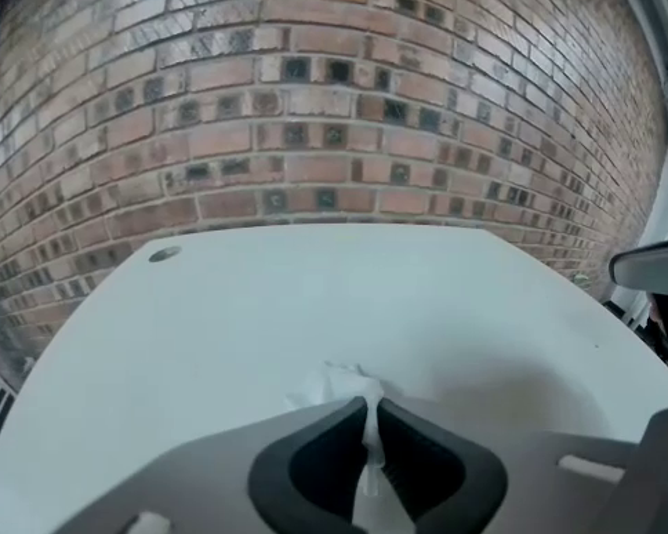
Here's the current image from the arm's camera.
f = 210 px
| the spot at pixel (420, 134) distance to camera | 0.376 m |
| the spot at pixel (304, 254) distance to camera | 0.297 m |
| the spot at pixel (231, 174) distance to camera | 0.368 m |
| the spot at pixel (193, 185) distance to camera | 0.362 m |
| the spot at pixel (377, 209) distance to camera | 0.443 m |
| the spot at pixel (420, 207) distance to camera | 0.453 m |
